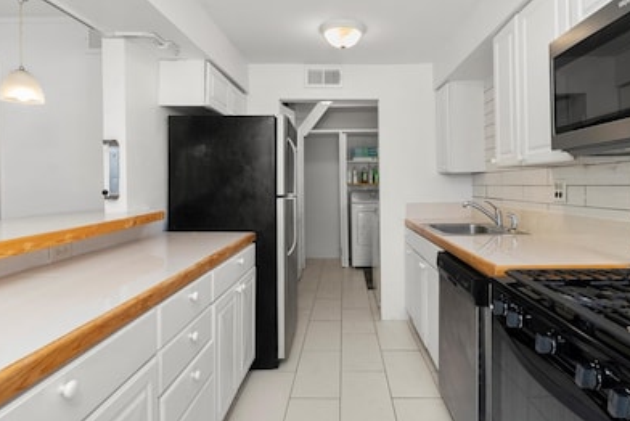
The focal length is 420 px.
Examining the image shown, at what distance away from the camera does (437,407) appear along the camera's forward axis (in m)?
2.35

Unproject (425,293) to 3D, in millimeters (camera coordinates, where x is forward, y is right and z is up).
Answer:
(2769, 742, -541)

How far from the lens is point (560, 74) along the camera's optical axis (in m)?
1.46

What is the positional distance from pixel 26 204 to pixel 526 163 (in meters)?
3.56

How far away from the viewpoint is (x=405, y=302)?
12.5 feet

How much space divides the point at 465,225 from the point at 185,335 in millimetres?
2270

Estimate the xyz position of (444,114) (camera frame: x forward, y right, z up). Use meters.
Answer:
(3.46, 1.11, 0.82)

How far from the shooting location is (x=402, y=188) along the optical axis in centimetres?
384

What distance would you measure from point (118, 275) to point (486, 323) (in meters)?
1.41

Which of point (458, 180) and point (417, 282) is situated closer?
point (417, 282)

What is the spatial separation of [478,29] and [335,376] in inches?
93.8

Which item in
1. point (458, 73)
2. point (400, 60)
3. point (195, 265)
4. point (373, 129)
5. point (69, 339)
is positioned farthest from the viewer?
point (373, 129)

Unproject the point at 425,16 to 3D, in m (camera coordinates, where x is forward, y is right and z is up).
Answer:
(2.69, 0.75, 1.31)

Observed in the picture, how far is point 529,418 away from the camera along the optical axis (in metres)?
1.19

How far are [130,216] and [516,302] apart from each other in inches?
74.5

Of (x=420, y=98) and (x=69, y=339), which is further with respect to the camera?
(x=420, y=98)

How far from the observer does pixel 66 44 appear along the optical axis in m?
3.33

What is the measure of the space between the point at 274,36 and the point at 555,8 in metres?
2.02

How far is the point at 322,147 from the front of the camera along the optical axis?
6598 mm

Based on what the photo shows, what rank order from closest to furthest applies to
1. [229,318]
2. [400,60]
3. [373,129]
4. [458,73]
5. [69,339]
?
[69,339] → [229,318] → [458,73] → [400,60] → [373,129]

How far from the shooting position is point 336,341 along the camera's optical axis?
337cm

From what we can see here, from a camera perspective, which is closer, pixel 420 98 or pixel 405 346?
pixel 405 346

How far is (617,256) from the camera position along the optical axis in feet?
5.15
